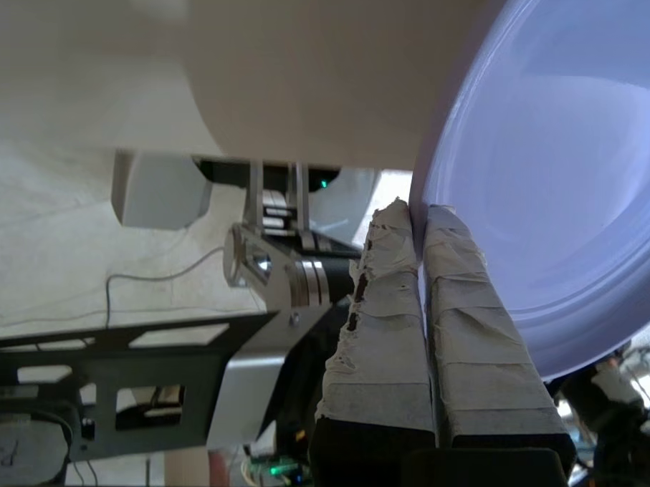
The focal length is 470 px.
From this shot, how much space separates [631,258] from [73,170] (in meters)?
1.290

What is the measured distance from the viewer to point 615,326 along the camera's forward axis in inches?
8.18

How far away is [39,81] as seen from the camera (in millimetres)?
156

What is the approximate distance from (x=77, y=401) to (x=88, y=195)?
1024 millimetres

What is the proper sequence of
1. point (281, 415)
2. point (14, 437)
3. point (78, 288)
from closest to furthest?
point (14, 437), point (281, 415), point (78, 288)

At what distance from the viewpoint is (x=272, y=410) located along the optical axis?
1.599ft

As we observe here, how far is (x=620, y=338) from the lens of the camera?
0.205m

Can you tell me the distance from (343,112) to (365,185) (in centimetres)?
96.0

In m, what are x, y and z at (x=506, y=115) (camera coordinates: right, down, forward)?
(0.063, -0.044, 0.155)

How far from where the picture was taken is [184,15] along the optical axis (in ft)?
0.492

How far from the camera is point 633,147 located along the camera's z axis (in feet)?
0.610

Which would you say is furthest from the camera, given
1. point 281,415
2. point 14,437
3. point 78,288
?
point 78,288

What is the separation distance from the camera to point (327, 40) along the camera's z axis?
16.5 cm

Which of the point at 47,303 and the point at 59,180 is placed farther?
the point at 47,303

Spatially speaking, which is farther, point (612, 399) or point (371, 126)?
point (612, 399)

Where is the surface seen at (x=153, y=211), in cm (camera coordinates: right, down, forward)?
(-36.7, -6.9, 105.6)

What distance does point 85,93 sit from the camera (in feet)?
0.530

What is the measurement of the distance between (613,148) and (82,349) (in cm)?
38.6

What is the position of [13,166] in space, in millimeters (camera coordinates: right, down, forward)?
(-730, -182, 1189)

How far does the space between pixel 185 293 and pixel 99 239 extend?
356 mm

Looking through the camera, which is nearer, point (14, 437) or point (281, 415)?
point (14, 437)

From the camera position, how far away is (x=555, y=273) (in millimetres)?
209

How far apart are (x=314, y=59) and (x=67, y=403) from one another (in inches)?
13.76
